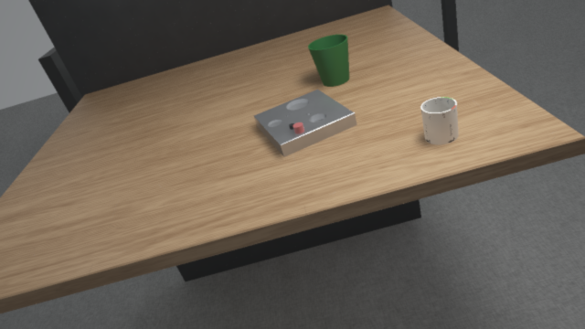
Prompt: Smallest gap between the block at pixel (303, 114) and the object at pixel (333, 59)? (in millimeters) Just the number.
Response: 58

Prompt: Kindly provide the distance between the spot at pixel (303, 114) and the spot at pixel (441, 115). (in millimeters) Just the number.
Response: 274

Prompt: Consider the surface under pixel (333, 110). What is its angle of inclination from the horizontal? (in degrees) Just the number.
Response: 0

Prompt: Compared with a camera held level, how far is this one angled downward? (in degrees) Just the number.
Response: 31

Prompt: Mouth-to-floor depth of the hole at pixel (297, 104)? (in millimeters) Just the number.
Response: 9

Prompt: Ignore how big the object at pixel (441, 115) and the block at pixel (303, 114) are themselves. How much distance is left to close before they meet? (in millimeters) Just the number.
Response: 134

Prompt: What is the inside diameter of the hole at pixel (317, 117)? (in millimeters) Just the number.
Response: 33

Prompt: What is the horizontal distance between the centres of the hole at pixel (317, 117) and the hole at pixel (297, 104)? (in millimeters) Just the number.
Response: 89

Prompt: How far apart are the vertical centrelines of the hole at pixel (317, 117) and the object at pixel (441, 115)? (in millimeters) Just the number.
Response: 223

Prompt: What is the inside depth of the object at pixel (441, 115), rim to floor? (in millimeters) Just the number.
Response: 48

